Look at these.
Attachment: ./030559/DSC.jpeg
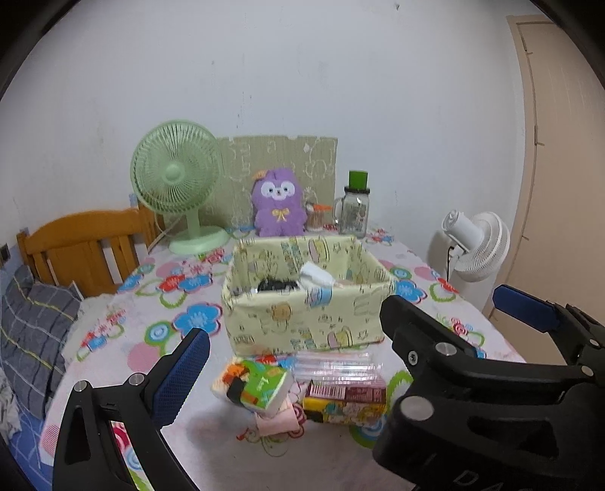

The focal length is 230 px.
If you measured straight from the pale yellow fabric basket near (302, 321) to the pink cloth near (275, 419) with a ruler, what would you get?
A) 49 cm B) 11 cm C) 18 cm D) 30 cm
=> B
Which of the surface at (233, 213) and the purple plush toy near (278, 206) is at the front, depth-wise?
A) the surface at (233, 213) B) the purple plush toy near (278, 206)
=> B
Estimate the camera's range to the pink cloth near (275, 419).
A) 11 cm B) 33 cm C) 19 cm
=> C
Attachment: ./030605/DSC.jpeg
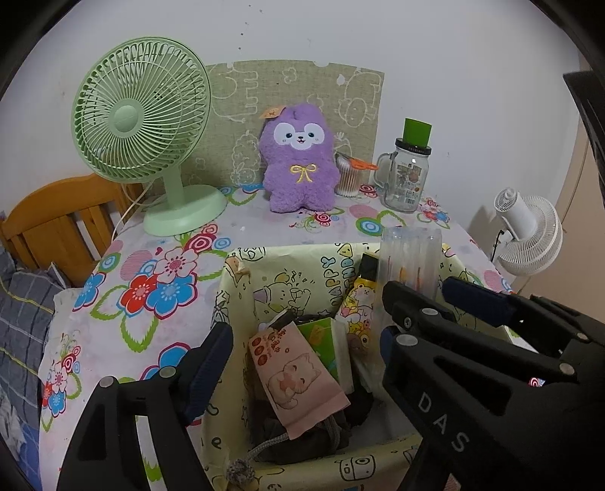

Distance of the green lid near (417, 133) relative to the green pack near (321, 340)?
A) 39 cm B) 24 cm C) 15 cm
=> A
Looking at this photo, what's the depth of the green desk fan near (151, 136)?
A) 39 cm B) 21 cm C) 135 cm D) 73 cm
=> B
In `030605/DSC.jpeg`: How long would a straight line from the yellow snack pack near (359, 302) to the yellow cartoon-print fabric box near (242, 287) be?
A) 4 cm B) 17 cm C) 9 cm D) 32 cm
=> C
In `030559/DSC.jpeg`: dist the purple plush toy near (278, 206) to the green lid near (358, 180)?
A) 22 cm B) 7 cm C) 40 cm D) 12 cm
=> A
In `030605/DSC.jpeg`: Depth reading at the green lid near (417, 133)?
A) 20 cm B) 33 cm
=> B
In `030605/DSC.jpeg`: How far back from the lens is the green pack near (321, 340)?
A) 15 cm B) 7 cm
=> A
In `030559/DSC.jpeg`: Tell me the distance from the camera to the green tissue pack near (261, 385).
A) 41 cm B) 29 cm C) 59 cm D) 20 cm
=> D
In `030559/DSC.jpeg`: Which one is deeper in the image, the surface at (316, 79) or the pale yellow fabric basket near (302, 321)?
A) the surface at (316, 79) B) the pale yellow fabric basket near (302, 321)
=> A
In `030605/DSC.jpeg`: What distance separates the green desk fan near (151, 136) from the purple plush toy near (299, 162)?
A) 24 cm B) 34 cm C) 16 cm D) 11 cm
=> A
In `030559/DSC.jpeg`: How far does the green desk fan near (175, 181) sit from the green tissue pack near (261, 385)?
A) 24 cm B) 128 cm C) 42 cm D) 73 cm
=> C
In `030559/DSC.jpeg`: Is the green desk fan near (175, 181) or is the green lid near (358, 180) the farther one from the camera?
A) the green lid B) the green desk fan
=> A
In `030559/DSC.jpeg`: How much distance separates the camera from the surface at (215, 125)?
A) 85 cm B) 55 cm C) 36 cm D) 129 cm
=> B
